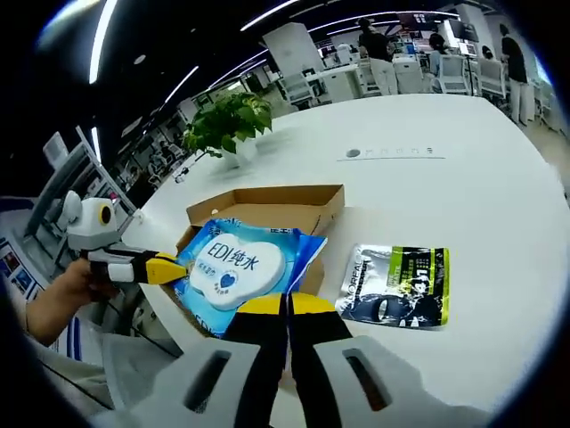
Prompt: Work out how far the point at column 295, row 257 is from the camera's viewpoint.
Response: Approximately 13.3 cm

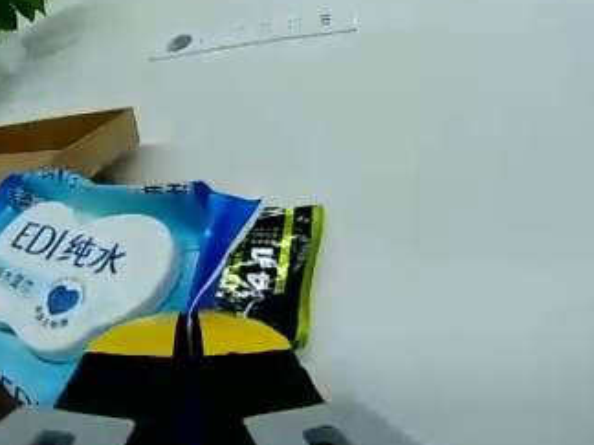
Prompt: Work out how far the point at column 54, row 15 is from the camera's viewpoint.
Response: Approximately 72.9 cm

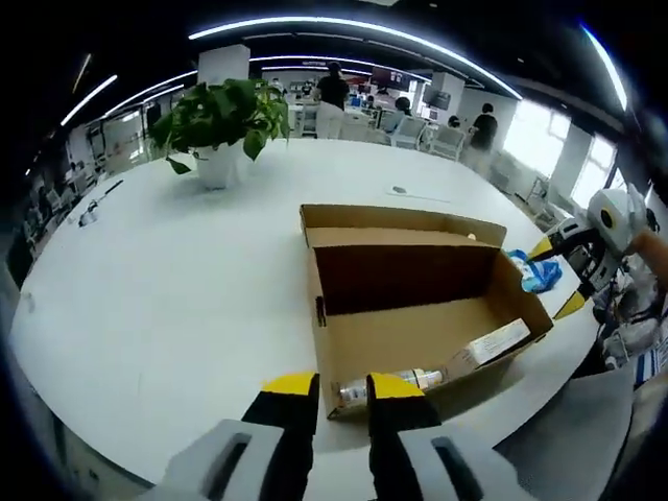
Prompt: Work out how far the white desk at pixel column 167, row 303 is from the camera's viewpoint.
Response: Approximately 23.7 cm

